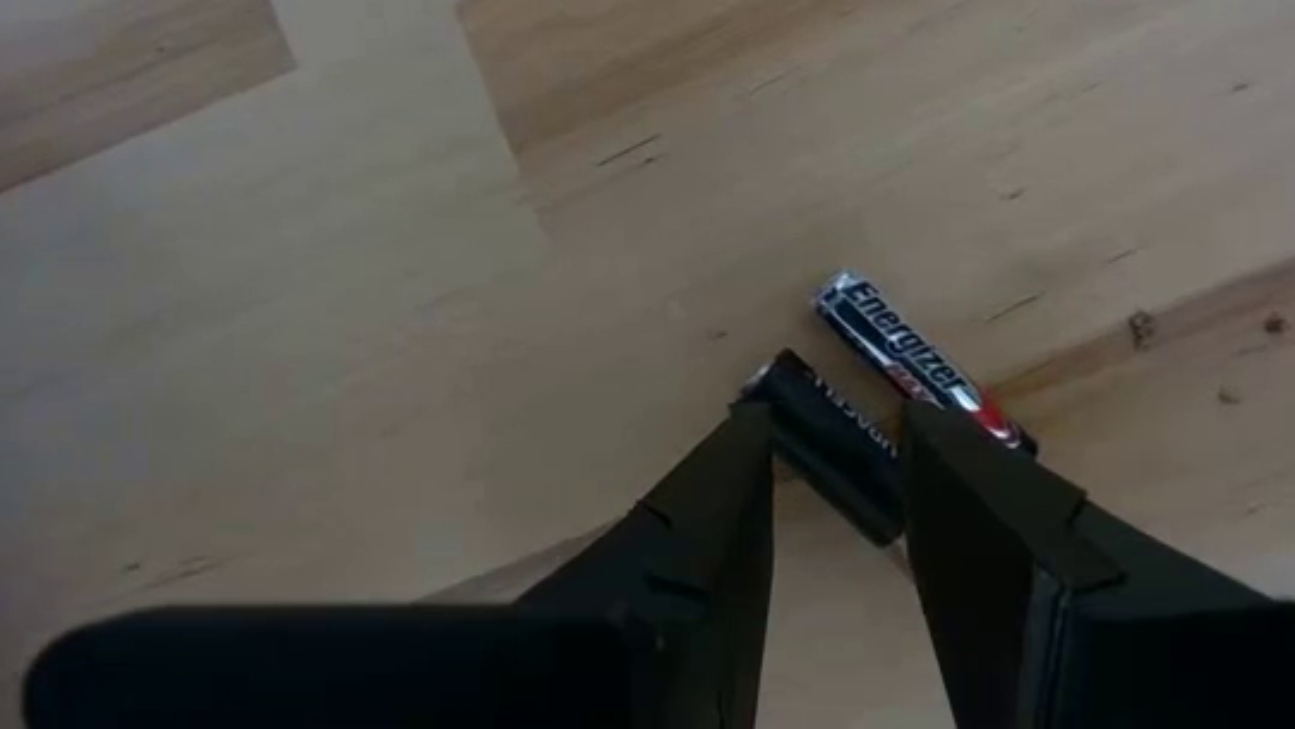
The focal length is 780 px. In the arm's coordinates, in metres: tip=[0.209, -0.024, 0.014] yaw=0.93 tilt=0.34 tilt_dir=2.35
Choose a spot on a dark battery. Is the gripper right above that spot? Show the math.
Dark battery: pixel (826, 437)
Where the gripper would land: (812, 422)
Gap right in the picture ~ 0.003 m
Gap up in the picture ~ -0.003 m
Picture right, in the arm's axes = (cos(yaw), sin(yaw)) = (cos(0.93), sin(0.93)) = (0.598, 0.802)
Picture up, in the arm's axes = (-sin(yaw), cos(yaw)) = (-0.802, 0.598)
Move = gap right * picture right + gap up * picture up = 0.003 * (0.598, 0.802) + (-0.003) * (-0.802, 0.598) = (0.004, 0.001) m
Target = tip + move = (0.209, -0.024) + (0.004, 0.001) = (0.213, -0.023) m
Length of the move = sqrt(0.004**2 + 0.001**2) = 0.004 m
Lined up (within 0.02 m)? 0.004 < 0.02, so yes
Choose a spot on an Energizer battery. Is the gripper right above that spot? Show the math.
Energizer battery: pixel (926, 365)
Where the gripper would land: (812, 422)
Gap right in the picture ~ 0.019 m
Gap up in the picture ~ 0.009 m
Picture right, in the arm's axes = (cos(yaw), sin(yaw)) = (cos(0.93), sin(0.93)) = (0.598, 0.802)
Picture up, in the arm's axes = (-sin(yaw), cos(yaw)) = (-0.802, 0.598)
Move = gap right * picture right + gap up * picture up = 0.019 * (0.598, 0.802) + 0.009 * (-0.802, 0.598) = (0.004, 0.021) m
Target = tip + move = (0.209, -0.024) + (0.004, 0.021) = (0.213, -0.003) m
Length of the move = sqrt(0.004**2 + 0.021**2) = 0.021 m
Lined up (within 0.02 m)? 0.021 >= 0.02, so no
